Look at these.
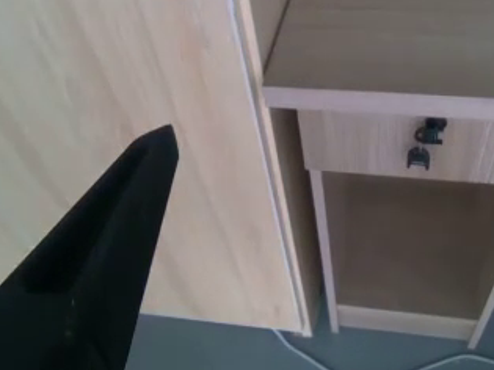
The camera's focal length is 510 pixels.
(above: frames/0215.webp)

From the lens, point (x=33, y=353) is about 7.8 cm away.
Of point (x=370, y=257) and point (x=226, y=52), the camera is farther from point (x=370, y=257).
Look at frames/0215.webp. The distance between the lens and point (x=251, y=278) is 79.5 cm.
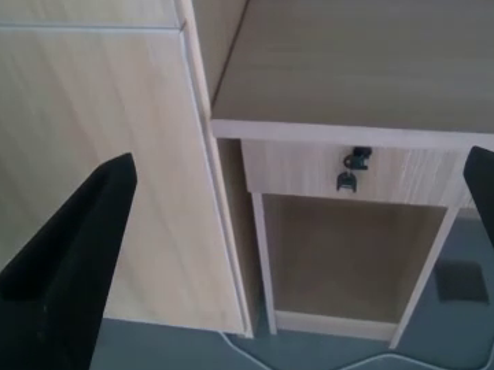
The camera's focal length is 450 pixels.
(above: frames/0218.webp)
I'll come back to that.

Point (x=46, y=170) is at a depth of 59.5 cm.
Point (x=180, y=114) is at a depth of 48.3 cm.
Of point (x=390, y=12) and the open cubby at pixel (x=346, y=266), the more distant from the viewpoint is the open cubby at pixel (x=346, y=266).
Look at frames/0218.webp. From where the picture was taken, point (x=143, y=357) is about 97.4 cm away.
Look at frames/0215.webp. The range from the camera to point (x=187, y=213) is 68.2 cm.
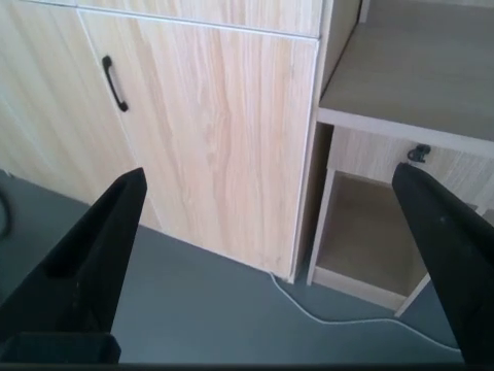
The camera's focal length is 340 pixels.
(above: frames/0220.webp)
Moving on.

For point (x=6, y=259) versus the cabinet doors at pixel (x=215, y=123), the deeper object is point (x=6, y=259).
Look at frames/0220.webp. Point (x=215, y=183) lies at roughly 75.7 cm from the camera.
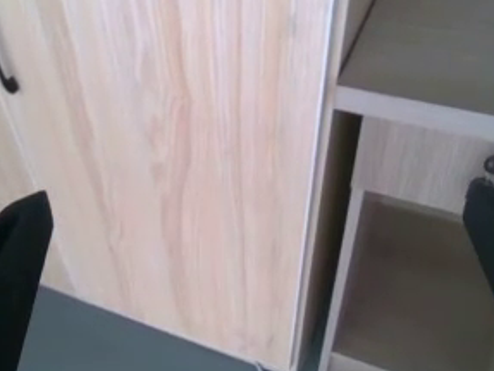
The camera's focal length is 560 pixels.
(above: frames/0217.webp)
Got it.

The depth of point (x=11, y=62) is 66.2 cm.
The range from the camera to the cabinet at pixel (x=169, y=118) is 63.7 cm.
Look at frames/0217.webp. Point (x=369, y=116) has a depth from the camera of 56.5 cm.
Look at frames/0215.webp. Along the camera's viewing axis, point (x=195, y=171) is 60.6 cm out.
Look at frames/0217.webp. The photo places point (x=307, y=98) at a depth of 56.1 cm.
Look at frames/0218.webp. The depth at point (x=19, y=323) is 7.8 cm.
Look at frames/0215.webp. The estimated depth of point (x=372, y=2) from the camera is 53.4 cm.
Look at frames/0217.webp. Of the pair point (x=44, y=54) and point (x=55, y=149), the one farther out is point (x=55, y=149).
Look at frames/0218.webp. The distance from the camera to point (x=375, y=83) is 50.5 cm.
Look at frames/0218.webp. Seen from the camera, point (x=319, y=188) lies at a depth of 55.7 cm.
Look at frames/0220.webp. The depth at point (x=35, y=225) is 117.2 cm.
